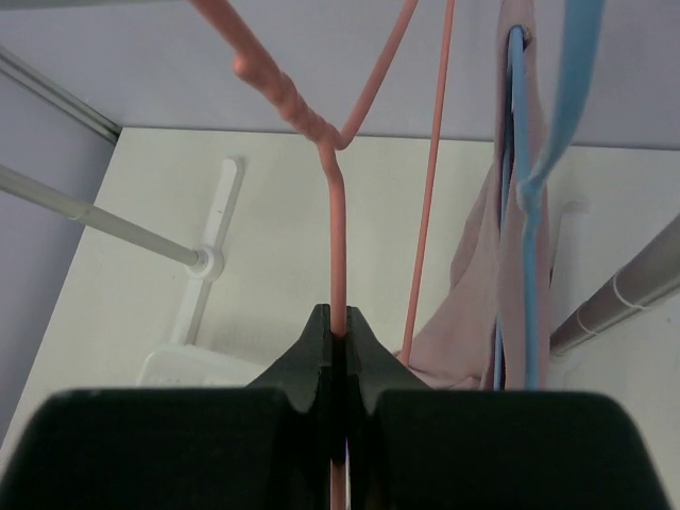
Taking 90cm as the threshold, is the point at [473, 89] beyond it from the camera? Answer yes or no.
No.
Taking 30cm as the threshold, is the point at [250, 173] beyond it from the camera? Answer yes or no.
Yes.
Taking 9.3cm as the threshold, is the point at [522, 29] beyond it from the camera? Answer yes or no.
Yes.
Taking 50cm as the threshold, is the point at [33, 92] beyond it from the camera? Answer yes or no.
Yes.
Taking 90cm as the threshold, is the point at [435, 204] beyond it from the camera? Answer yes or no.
No.
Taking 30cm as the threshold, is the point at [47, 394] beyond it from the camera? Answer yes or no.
Yes.
